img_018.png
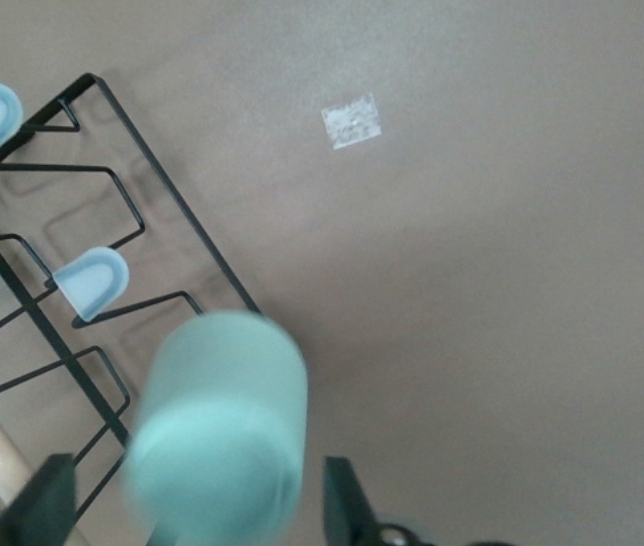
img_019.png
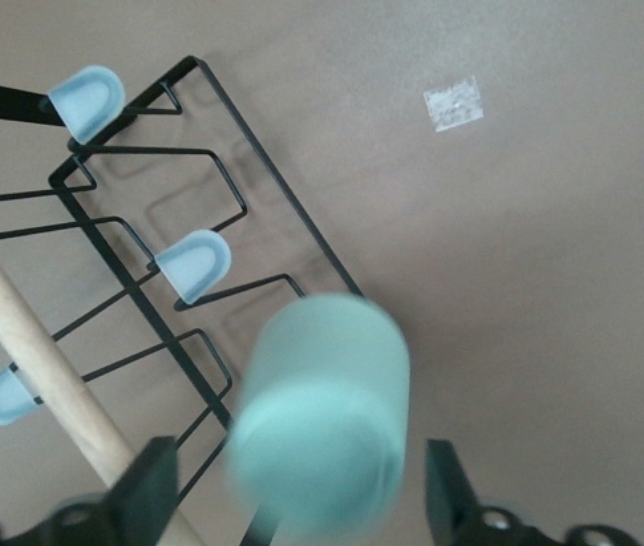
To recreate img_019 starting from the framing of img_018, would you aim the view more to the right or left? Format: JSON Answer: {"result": "left"}
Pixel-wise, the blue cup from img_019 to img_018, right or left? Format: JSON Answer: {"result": "left"}
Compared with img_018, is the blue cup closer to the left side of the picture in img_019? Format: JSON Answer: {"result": "no"}
